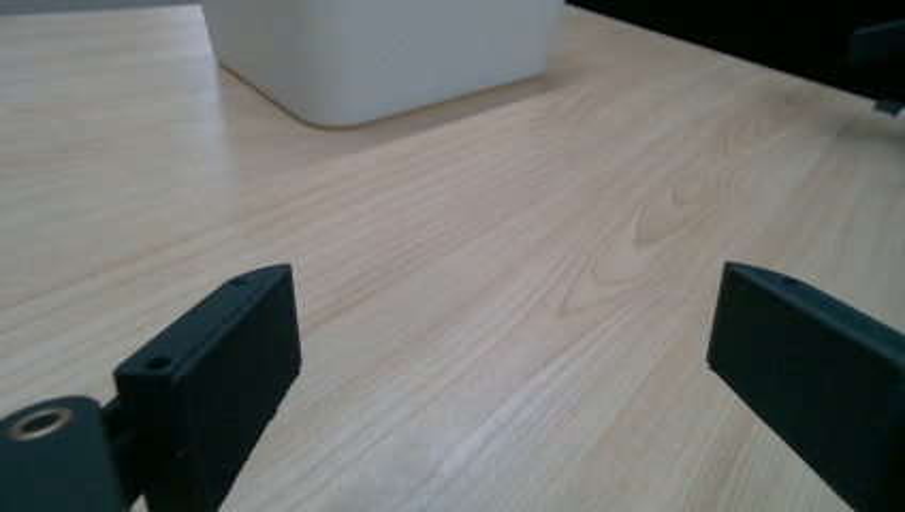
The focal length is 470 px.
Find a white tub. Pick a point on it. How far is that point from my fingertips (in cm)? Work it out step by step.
Where the fingertips would meet: pixel (492, 287), depth ≈ 11.4 cm
White tub: pixel (353, 60), depth ≈ 25.9 cm
Forward = object depth − fingertip depth = 25.9 − 11.4 = 14.5 cm
Right of the fingertips ≈ -6.6 cm
Down from the fingertips ≈ -11.7 cm
Total distance = √(forward² + right² + down²) = √(14.5² + (-6.6)² + (-11.7)²) = 19.8 cm
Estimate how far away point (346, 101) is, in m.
0.274
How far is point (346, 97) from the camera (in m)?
0.272
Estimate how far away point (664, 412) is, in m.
0.160
